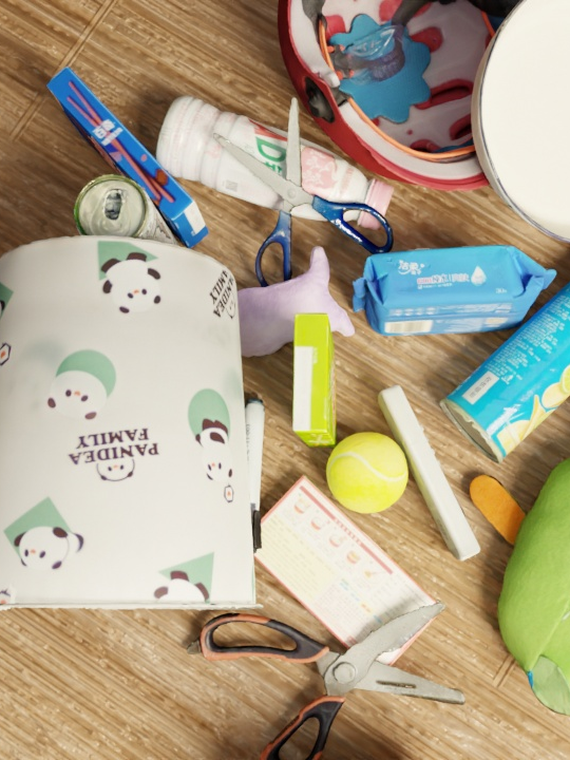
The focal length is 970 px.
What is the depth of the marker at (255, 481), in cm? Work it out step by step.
Edges: (254, 394), (254, 550)
Actual size parallel to the image plane ≈ 12.7 cm
Size in the image = 550 - 394 = 156 px
Depth = focal length × actual size / size in the image = 970 × 12.7 / 156 = 79.0 cm
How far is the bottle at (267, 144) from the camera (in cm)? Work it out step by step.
Edges: (160, 128), (385, 211)
Actual size parallel to the image plane ≈ 20.3 cm
Size in the image = √((385 - 160)² + (211 - 128)²) = 240 px
Depth = focal length × actual size / size in the image = 970 × 20.3 / 240 = 82.0 cm
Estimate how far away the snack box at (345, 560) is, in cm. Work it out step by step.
Edges: (271, 508), (388, 622)
Actual size parallel to the image plane ≈ 13.3 cm
Size in the image = √((388 - 271)² + (622 - 508)²) = 163 px
Depth = focal length × actual size / size in the image = 970 × 13.3 / 163 = 79.1 cm
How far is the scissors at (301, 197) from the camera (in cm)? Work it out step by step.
Edges: (220, 134), (264, 285)
Actual size parallel to the image plane ≈ 12.8 cm
Size in the image = √((264 - 220)² + (285 - 134)²) = 157 px
Depth = focal length × actual size / size in the image = 970 × 12.8 / 157 = 79.1 cm
